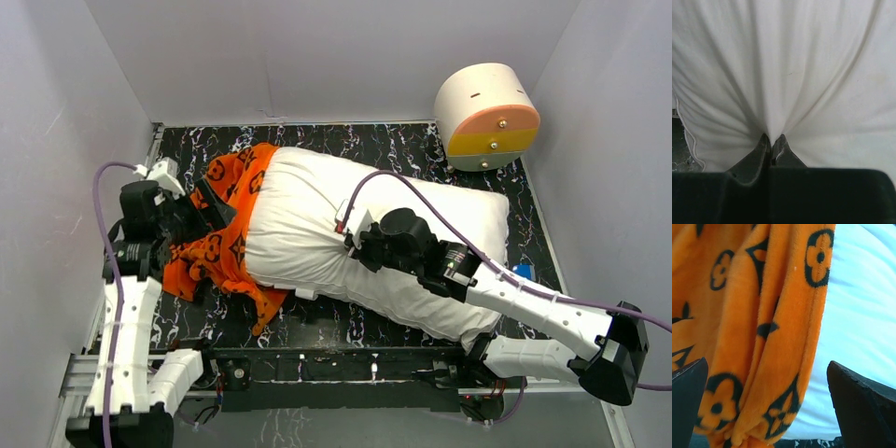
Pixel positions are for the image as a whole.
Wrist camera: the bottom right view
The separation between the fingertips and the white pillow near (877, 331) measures 131 mm.
